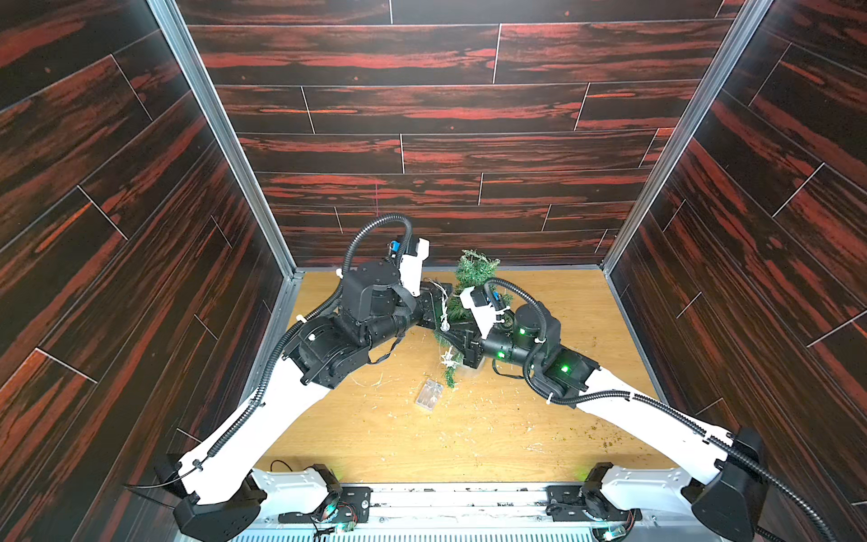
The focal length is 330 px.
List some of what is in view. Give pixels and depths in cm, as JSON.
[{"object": "clear battery box", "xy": [430, 394], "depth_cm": 91.2}]
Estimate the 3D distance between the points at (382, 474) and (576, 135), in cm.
98.9
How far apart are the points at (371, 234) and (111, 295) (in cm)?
66.5
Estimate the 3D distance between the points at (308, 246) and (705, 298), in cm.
119.4
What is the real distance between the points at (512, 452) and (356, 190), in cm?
84.3
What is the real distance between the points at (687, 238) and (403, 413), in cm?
87.6
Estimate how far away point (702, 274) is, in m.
0.812
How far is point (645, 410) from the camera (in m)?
0.463
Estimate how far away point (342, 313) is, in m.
0.441
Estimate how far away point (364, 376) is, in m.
0.954
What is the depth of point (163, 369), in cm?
68.5
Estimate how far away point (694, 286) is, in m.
0.836
